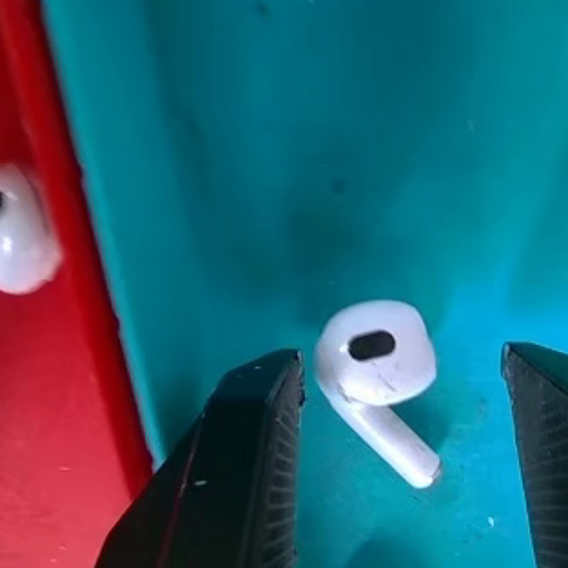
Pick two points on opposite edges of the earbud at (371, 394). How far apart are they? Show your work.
Actual span ~ 1.4 cm
Opposite edges: (324, 396), (421, 393)
Apparent span = sqrt((421 - 324)**2 + (396 - 393)**2) = 97 px
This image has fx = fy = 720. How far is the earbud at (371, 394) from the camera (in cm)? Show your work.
Distance = focal length * actual span / apparent span = 720 * 1.4 / 97 = 10.4 cm
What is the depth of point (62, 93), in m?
0.08
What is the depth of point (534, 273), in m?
0.11
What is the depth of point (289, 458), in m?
0.08
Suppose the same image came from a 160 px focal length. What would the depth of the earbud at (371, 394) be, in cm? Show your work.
Distance = focal length * actual span / apparent span = 160 * 1.4 / 97 = 2.3 cm
